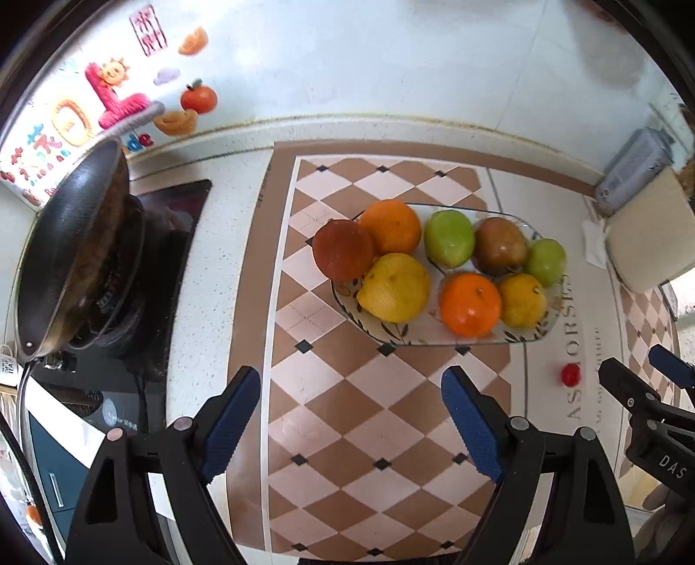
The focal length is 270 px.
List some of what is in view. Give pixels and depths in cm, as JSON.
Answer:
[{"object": "checked mat", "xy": [374, 435], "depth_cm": 23.7}]

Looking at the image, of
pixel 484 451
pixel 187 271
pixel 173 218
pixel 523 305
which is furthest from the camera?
pixel 173 218

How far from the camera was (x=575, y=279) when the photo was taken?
28.1 cm

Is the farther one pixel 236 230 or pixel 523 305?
pixel 236 230

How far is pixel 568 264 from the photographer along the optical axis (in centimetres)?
28.8

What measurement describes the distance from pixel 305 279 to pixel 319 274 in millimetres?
17

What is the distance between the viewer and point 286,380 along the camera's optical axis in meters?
0.256

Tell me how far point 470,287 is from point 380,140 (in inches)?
10.50

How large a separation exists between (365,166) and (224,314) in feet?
0.874

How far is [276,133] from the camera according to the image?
33.6 cm

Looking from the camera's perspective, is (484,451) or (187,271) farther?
(187,271)

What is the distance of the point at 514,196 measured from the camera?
1.060 ft

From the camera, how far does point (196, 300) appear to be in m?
0.286

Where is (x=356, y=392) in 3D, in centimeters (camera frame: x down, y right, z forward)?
(9.6, 0.7, 25.1)

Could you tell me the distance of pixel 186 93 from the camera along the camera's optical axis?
0.799 ft

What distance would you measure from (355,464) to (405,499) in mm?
69

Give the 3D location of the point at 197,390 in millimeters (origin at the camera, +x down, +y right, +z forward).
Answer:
(108, -173, 253)

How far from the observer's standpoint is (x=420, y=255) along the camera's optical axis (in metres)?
0.286
